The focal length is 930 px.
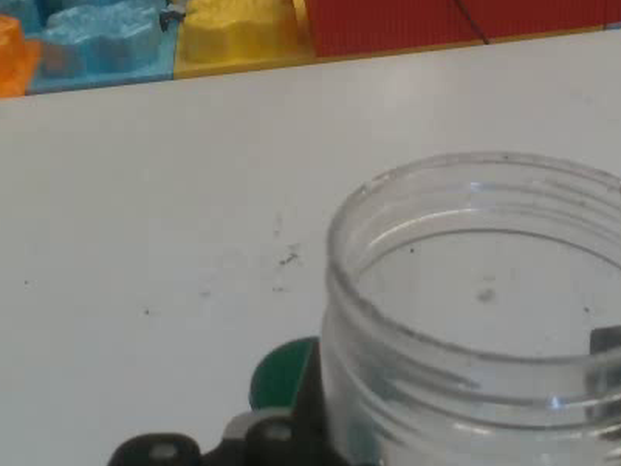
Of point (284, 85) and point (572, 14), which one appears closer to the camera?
point (284, 85)

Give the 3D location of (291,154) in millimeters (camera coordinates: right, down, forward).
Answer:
(-11, -48, 568)

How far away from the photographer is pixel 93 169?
1.875 feet

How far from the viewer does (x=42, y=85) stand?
3.018ft

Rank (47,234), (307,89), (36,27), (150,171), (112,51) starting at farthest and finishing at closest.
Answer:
1. (36,27)
2. (112,51)
3. (307,89)
4. (150,171)
5. (47,234)

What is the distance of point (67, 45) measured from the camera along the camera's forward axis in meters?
0.907

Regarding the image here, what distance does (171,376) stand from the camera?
40.7cm

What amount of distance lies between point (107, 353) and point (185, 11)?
0.696m

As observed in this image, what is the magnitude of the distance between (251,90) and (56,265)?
219 millimetres

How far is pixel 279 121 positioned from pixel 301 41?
345 mm

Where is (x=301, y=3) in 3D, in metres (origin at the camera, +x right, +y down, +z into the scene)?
(-0.010, -0.243, 0.990)

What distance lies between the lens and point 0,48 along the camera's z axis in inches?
36.22

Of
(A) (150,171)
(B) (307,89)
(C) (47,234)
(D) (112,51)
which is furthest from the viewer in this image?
(D) (112,51)

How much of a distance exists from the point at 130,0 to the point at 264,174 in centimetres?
53.1

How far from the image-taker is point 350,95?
0.632m

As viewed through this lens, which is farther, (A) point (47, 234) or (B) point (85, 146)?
(B) point (85, 146)

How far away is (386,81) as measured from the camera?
646mm

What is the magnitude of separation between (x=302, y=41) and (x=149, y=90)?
0.995 feet

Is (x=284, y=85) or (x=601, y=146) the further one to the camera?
(x=284, y=85)

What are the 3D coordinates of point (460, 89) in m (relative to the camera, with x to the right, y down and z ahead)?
(0.100, -0.096, 0.626)

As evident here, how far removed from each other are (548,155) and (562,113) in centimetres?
5.5

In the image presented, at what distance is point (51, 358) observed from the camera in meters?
0.424

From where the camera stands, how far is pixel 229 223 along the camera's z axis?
50.7 centimetres
